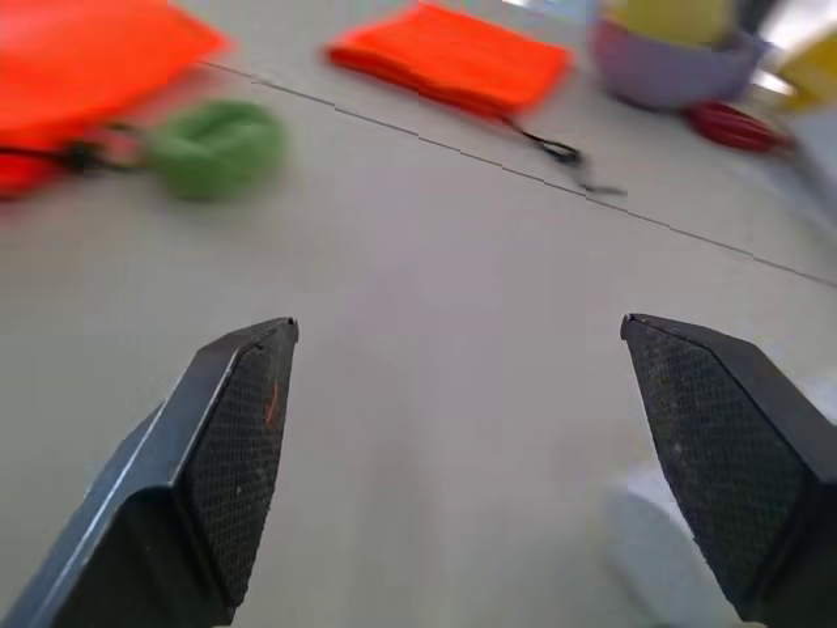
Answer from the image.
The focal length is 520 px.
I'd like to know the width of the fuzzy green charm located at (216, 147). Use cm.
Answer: Roughly 4.1 centimeters
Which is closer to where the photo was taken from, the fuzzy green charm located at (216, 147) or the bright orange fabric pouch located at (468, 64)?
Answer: The fuzzy green charm
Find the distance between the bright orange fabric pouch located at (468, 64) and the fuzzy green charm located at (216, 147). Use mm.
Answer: Roughly 258 millimeters
